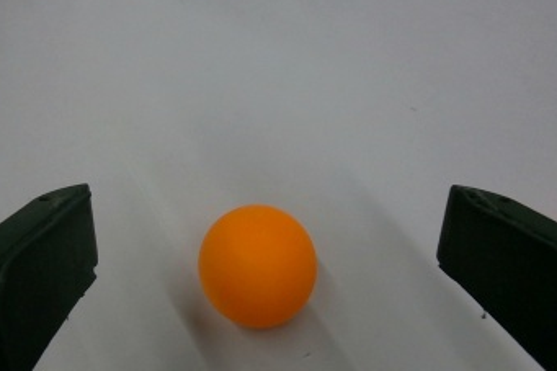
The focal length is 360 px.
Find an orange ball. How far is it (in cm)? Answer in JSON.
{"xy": [257, 259], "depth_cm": 10.4}
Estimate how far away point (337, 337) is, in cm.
12.8
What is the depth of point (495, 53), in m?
0.218
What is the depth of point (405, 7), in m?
0.234
